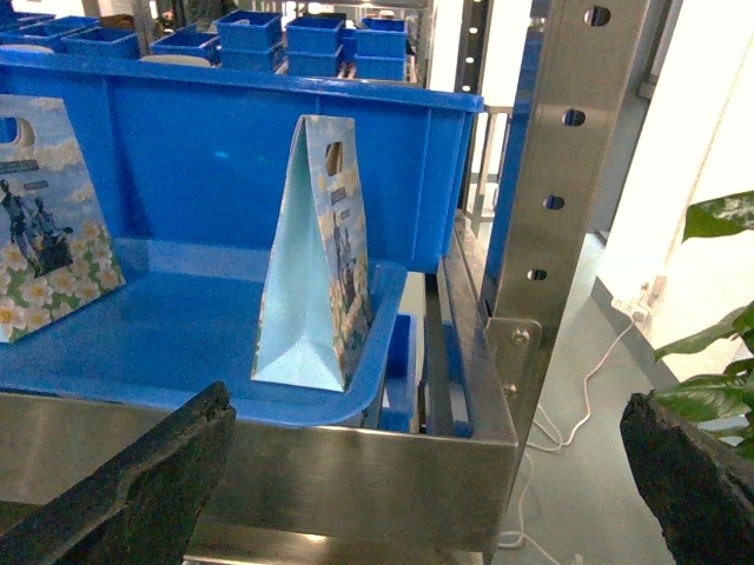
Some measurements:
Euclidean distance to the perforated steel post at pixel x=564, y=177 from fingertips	22 cm
